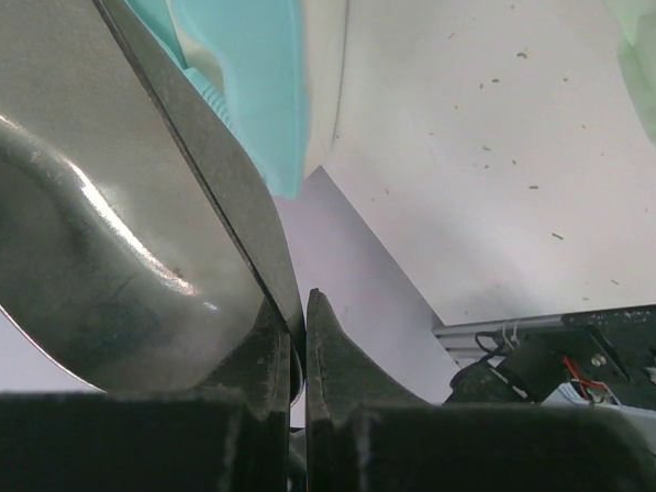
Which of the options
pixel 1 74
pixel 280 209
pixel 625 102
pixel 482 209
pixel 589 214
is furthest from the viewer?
pixel 280 209

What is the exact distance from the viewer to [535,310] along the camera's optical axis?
0.573 metres

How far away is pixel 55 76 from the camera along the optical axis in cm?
12.4

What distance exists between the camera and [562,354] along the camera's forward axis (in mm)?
562

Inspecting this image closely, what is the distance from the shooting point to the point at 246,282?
0.148 metres

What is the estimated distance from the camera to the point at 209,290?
15.5 centimetres

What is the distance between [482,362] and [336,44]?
1.326 ft

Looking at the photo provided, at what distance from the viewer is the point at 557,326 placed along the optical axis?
0.543m

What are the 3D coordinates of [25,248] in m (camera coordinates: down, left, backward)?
(0.001, 0.095, -0.143)

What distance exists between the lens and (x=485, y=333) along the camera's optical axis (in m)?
0.706

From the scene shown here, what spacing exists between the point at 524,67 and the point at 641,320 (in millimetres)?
252

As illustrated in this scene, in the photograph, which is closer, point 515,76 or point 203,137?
point 203,137

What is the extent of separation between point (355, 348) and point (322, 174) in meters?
0.800

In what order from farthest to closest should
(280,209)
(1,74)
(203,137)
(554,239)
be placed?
(280,209) → (554,239) → (1,74) → (203,137)

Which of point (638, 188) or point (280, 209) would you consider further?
point (280, 209)

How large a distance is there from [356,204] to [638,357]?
0.470m

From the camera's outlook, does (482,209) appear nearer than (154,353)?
No

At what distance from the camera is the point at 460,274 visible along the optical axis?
667 millimetres

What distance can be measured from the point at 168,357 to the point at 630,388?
51.9 cm

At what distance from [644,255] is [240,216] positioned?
1.300 feet

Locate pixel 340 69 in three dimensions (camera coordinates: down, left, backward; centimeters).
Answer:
(-21.4, -1.4, -57.5)

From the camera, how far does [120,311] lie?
0.490 ft

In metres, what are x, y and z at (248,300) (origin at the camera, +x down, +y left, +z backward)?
(0.017, 0.026, -0.151)
